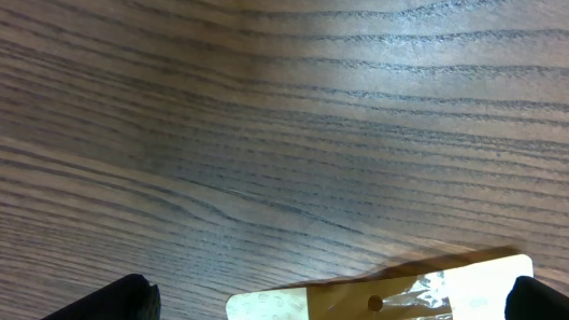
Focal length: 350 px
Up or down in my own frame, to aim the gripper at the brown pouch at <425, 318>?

down

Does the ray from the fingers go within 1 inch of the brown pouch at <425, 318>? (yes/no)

no

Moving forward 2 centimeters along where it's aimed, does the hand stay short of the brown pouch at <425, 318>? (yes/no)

yes

